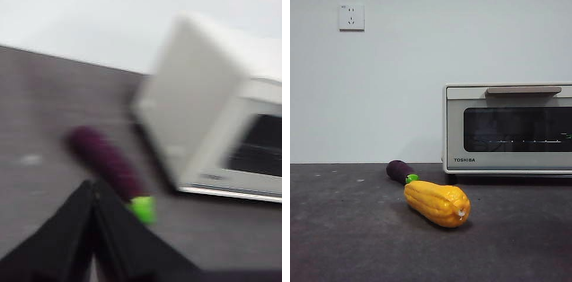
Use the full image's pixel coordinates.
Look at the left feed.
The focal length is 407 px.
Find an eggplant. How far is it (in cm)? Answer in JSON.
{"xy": [109, 163], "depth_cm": 51.0}
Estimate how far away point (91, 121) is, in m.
0.646
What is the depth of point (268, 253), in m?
0.514
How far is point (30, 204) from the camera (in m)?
0.446
